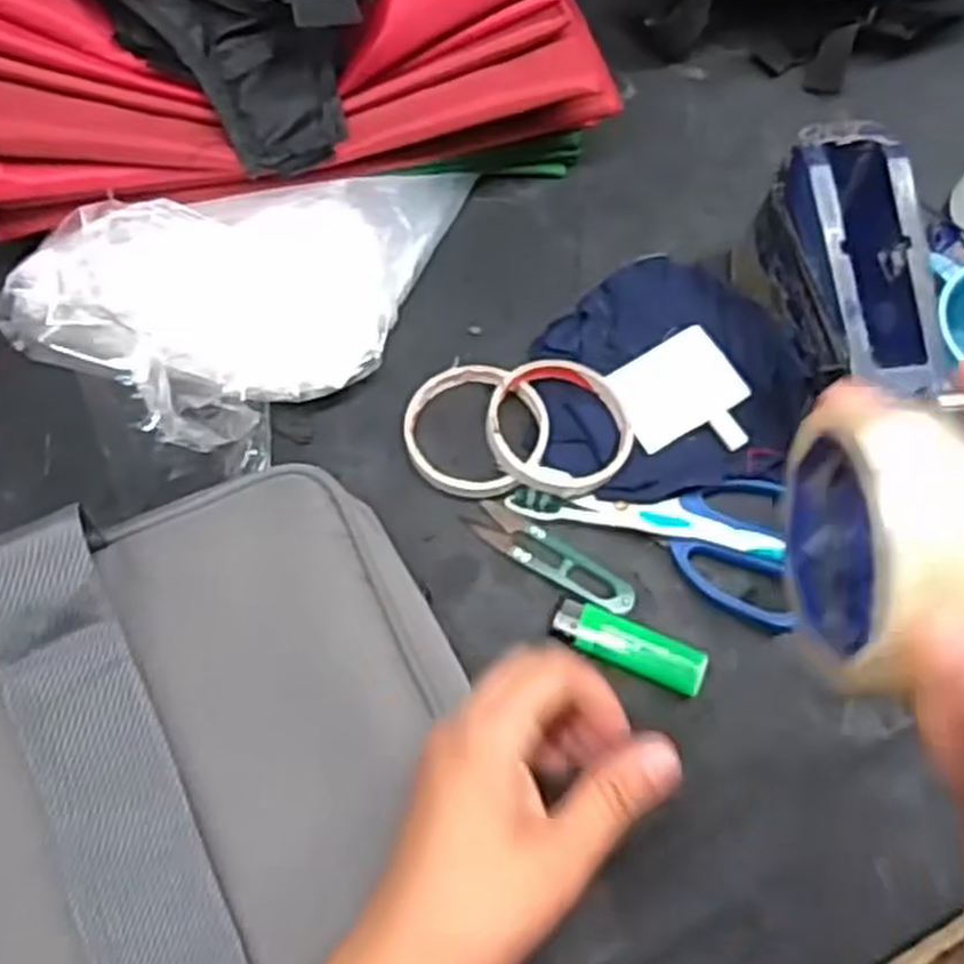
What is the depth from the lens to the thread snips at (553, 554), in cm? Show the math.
Opposite edges: (484, 515), (633, 611)
Real size across the view ≈ 9.6 cm
Size in the image = √((633 − 484)² + (611 − 515)²) = 177 px
Focal length ≈ 910 px
Depth = focal length × real size ÷ size in the image = 910 × 9.6 ÷ 177 = 49.4 cm
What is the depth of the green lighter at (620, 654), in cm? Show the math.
Opposite edges: (553, 616), (705, 680)
Real size across the view ≈ 8.6 cm
Size in the image = √((705 − 553)² + (680 − 616)²) = 165 px
Depth = focal length × real size ÷ size in the image = 910 × 8.6 ÷ 165 = 47.4 cm
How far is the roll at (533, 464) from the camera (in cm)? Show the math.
Opposite edges: (485, 432), (634, 432)
Real size across the view ≈ 8.4 cm
Size in the image = 634 − 485 = 149 px
Depth = focal length × real size ÷ size in the image = 910 × 8.4 ÷ 149 = 51.3 cm
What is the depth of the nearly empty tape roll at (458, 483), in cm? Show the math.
Opposite edges: (461, 365), (462, 499)
Real size across the view ≈ 7.6 cm
Size in the image = √((462 − 461)² + (499 − 365)²) = 134 px
Depth = focal length × real size ÷ size in the image = 910 × 7.6 ÷ 134 = 51.6 cm
